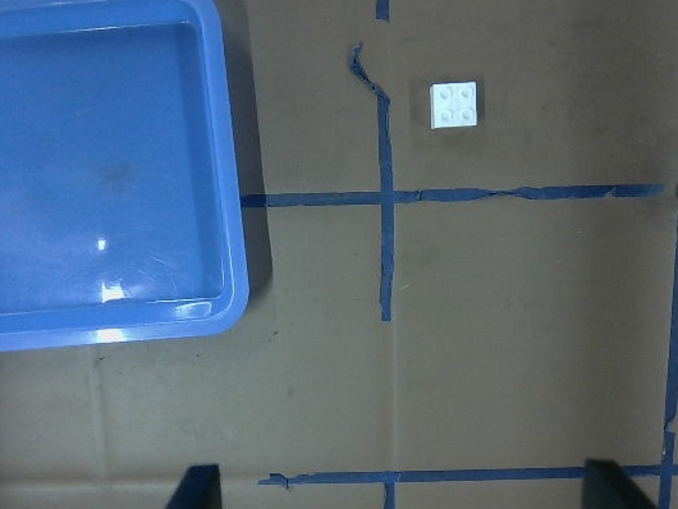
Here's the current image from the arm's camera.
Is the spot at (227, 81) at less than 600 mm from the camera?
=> Yes.
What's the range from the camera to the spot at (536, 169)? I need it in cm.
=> 46.5 cm.
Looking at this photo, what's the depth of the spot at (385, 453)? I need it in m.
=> 0.503 m.
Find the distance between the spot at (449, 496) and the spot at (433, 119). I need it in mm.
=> 317 mm.
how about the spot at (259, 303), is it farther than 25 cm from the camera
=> Yes.
